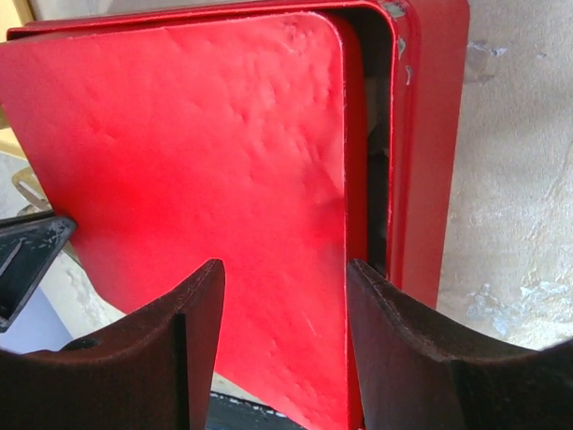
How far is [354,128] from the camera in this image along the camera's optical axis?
0.421ft

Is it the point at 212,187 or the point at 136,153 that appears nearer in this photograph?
the point at 212,187

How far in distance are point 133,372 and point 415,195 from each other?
114mm

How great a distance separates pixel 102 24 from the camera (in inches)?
7.32

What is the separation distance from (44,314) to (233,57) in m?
0.79

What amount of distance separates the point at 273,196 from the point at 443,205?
8.1cm

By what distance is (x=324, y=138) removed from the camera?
132 mm

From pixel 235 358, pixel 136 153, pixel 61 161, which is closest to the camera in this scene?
pixel 136 153

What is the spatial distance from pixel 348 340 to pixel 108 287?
21.5 centimetres

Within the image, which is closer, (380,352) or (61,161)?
(380,352)

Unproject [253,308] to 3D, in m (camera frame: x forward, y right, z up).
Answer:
(0.200, -0.016, -0.046)

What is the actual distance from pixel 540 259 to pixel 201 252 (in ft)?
0.52

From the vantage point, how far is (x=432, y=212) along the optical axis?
171 mm

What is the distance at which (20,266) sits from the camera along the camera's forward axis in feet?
0.90

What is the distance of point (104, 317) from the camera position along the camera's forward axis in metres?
0.57

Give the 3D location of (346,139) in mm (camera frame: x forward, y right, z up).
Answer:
(128, 19, 23)

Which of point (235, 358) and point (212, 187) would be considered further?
point (235, 358)

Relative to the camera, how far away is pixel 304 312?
0.18 meters

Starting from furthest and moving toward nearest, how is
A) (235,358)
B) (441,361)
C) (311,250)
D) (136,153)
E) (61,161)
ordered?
(61,161) > (235,358) > (136,153) > (311,250) > (441,361)

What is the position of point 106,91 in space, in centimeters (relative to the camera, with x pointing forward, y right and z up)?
(19.2, -8.5, 5.8)

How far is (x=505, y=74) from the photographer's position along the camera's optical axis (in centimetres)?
15.6

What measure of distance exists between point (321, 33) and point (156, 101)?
0.287 ft

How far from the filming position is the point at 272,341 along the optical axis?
0.20m
